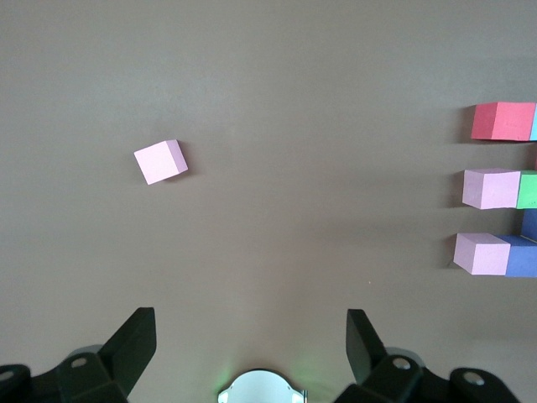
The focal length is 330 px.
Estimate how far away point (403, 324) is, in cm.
67.7
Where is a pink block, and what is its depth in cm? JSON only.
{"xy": [161, 161], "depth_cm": 55.5}
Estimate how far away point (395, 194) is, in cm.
61.7
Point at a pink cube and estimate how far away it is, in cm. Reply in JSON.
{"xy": [489, 188], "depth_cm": 55.0}
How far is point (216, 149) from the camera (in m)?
0.61
